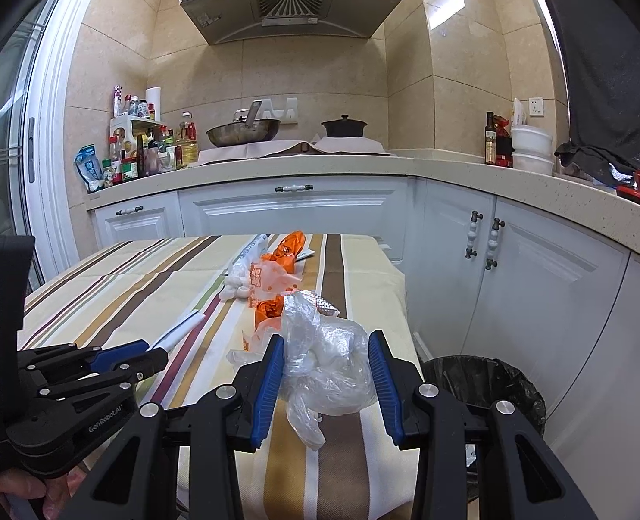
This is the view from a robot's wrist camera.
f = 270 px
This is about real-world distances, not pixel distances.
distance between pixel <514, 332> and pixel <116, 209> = 122.4 cm.
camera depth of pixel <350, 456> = 13.0 cm.
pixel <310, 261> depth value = 43.1 cm.
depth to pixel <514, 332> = 43.0 cm.
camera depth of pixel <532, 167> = 66.9 cm.
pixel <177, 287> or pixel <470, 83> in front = Pixel <177, 287>.
